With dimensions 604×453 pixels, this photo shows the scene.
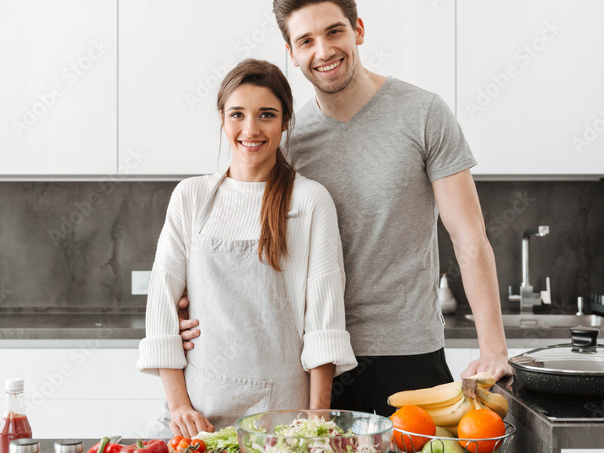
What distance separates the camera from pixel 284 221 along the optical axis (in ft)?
4.83

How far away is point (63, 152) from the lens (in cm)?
261

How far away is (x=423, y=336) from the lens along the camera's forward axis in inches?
62.4

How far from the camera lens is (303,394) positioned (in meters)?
1.45

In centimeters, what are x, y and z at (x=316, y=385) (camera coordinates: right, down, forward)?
(3, 32, 143)

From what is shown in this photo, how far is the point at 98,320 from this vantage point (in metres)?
2.67

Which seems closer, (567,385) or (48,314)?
(567,385)

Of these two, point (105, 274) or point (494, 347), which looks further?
point (105, 274)

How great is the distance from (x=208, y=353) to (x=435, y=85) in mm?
1597

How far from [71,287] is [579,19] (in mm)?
2289

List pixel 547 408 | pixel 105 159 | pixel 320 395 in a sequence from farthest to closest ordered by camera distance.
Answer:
pixel 105 159, pixel 320 395, pixel 547 408

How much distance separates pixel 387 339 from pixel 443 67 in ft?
4.66

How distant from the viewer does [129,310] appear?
9.76 ft

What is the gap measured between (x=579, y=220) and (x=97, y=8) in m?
2.15

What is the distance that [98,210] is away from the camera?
9.74ft

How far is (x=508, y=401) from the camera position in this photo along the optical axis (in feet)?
3.95

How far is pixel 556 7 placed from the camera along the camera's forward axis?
264 centimetres

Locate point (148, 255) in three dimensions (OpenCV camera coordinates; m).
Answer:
(-0.66, 0.12, 2.98)

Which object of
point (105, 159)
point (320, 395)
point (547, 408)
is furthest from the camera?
point (105, 159)

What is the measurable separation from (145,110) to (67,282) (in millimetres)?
861

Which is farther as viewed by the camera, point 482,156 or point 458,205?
point 482,156

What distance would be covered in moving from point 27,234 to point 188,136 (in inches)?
35.3

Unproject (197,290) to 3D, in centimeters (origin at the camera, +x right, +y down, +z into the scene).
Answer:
(-22, 14, 149)
